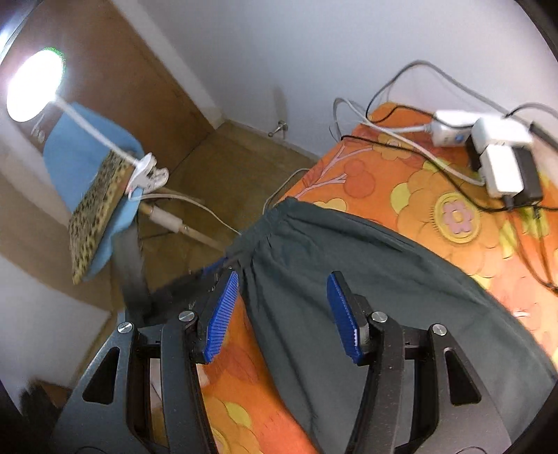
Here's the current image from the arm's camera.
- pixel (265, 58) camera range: 0.433 m
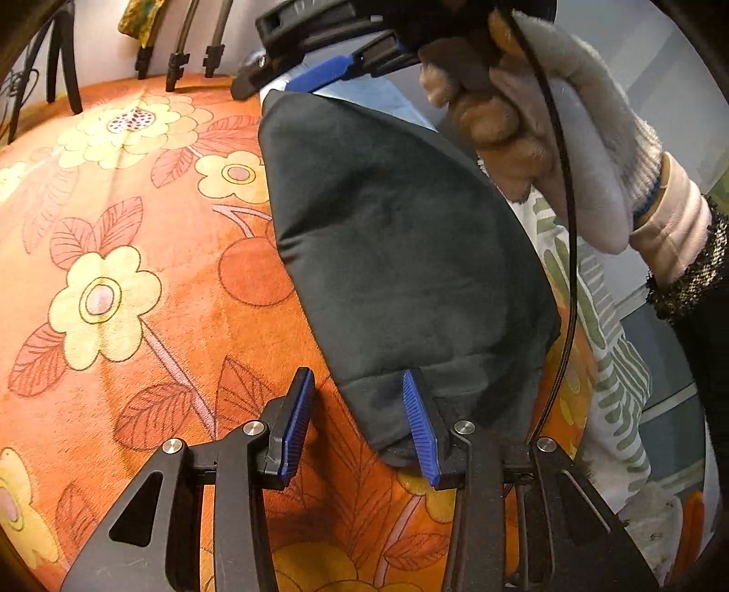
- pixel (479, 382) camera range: 0.129 m
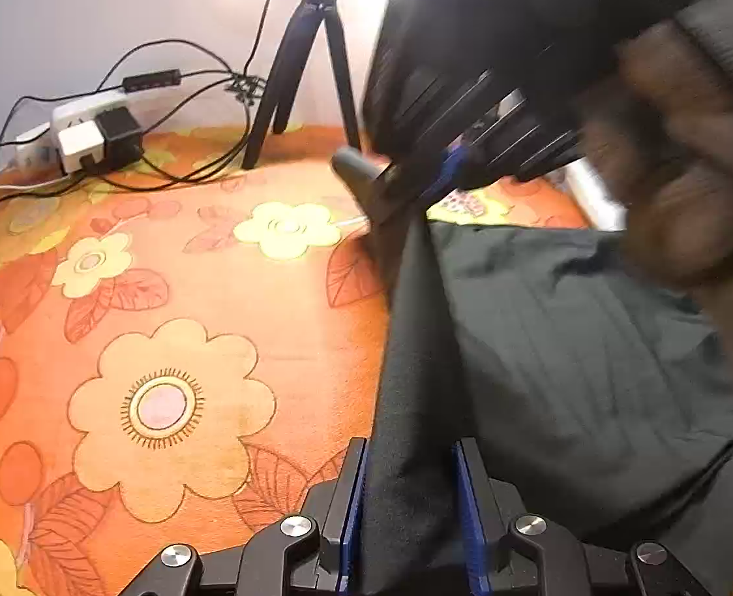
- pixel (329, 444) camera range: 0.157 m
